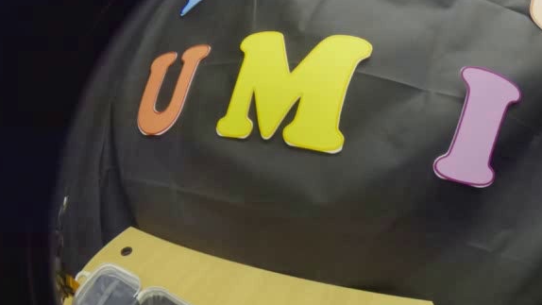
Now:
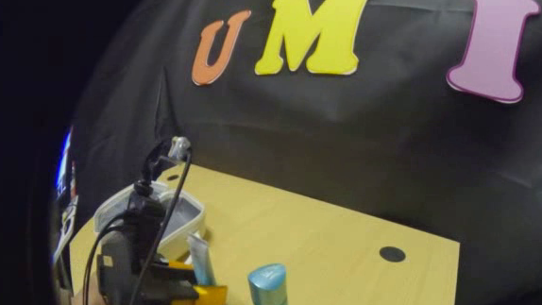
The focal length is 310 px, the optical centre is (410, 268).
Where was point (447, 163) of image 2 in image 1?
[424, 238]
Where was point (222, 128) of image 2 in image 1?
[177, 194]
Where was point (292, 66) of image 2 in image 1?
[264, 133]
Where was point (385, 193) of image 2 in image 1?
[365, 267]
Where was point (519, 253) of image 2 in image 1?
[482, 304]
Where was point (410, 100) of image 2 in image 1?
[393, 179]
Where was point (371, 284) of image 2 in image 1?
out of view
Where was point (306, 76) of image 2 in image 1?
[282, 147]
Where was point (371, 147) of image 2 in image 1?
[353, 225]
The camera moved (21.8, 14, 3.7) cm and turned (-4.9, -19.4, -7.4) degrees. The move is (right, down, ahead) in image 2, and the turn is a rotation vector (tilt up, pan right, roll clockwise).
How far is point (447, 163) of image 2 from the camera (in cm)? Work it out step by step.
Same point in image 1: (424, 238)
Lens distortion: too large to triangulate
Estimated depth ≈ 66.0 cm
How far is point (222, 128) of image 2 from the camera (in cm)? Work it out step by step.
Same point in image 1: (177, 194)
Lens distortion: too large to triangulate
Estimated depth ≈ 68.7 cm
